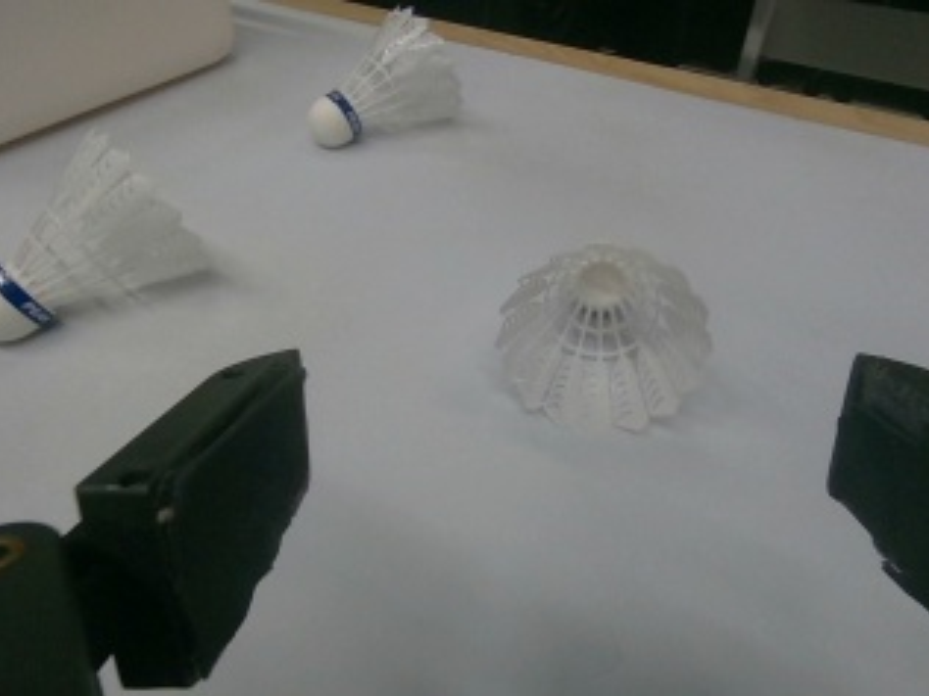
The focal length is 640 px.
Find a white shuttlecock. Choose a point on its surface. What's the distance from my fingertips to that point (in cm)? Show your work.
Where the fingertips would meet: at (555, 388), depth: about 11.2 cm
White shuttlecock: at (110, 242), depth: about 22.4 cm
Forward = object depth - fingertip depth = 22.4 - 11.2 = 11.2 cm
Right of the fingertips: about -14.8 cm
Down from the fingertips: about -4.5 cm
Distance = sqrt(forward^2 + right^2 + down^2) = sqrt(11.2^2 + (-14.8)^2 + (-4.5)^2) = 19.1 cm
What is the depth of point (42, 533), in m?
0.062
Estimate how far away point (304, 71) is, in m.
0.430
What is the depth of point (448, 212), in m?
0.308
